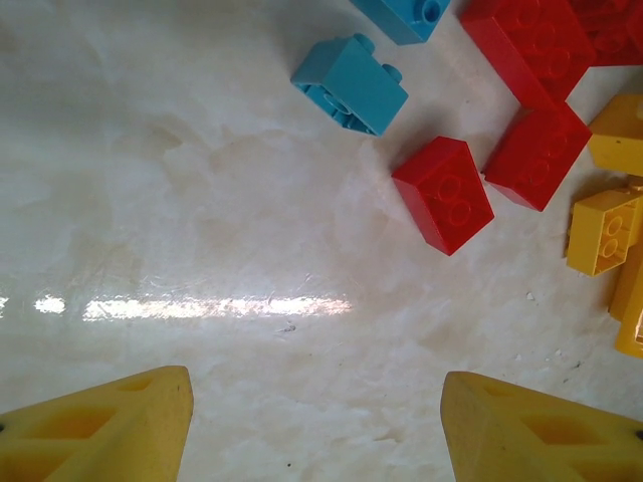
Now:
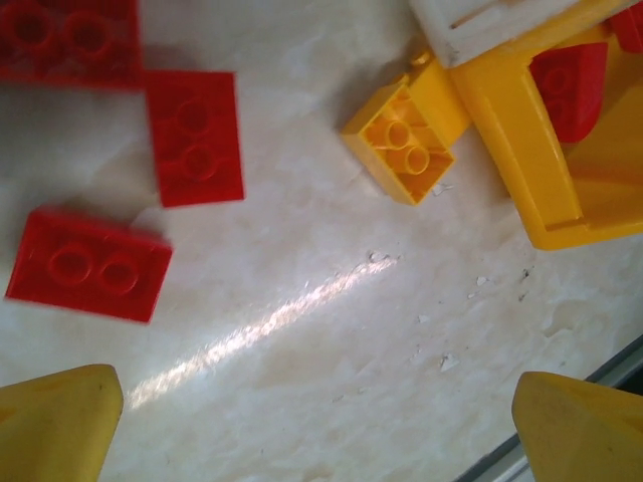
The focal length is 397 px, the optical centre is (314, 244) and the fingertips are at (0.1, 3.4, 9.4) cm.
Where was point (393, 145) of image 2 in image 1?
[608, 231]
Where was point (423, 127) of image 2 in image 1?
[626, 230]
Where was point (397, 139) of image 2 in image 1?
[611, 228]
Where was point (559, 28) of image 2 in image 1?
out of view
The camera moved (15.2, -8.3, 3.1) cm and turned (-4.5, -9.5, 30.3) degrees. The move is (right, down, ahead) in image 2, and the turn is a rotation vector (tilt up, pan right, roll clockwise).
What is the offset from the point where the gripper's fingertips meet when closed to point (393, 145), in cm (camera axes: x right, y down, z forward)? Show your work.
Match in image 1: (608, 231)
Lens distortion: small
With the camera's turn undone = (608, 231) rotated by (4.5, 9.5, -30.3) degrees = (664, 5)
Shift in x = 664 - 393 = 271 px
Pixels from centre = 664 - 314 = 350 px
Depth = (focal length × move right - pixels from centre × move ahead) / shift = (397 × 15.2 - 350 × 3.1) / 271 = (6034.4 - 1085) / 271 = 4949.4 / 271 = 18.3 cm
Right of the camera = (x - centre x) × depth / focal length = (393 - 314) × 18.3 / 397 = 3.6 cm
Down from the camera = (y - centre y) × depth / focal length = (145 - 244) × 18.3 / 397 = -4.6 cm
Offset = (right, down, depth) - fingertips = (3.6, -4.6, 18.3) - (0.1, 3.4, 9.4) = (3.5, -8.0, 8.9) cm
Between the fingers? no
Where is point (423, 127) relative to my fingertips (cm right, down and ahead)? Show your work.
Match in image 1: (626, 230)
Lens distortion: small
With the camera's turn undone = (626, 230) rotated by (4.5, 9.5, -30.3) degrees = (685, -9)
Shift in x = 685 - 423 = 262 px
Pixels from centre = 685 - 314 = 371 px
Depth = (focal length × move right - pixels from centre × move ahead) / shift = (397 × 15.2 - 371 × 3.1) / 262 = (6034.4 - 1150.1) / 262 = 4884.3 / 262 = 18.6 cm
Right of the camera = (x - centre x) × depth / focal length = (423 - 314) × 18.6 / 397 = 5.1 cm
Down from the camera = (y - centre y) × depth / focal length = (127 - 244) × 18.6 / 397 = -5.5 cm
Offset = (right, down, depth) - fingertips = (5.1, -5.5, 18.6) - (0.1, 3.4, 9.4) = (5.0, -8.9, 9.2) cm
Between the fingers? no
